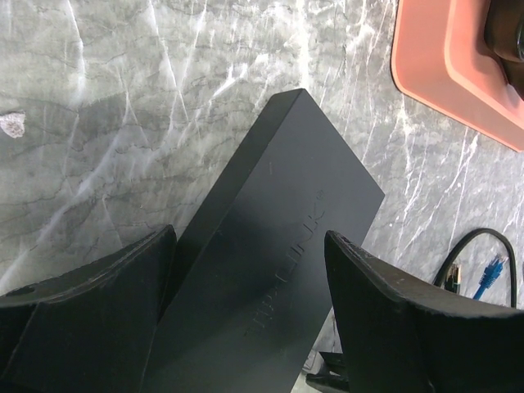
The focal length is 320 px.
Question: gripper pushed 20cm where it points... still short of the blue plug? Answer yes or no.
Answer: no

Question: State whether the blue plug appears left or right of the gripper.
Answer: right

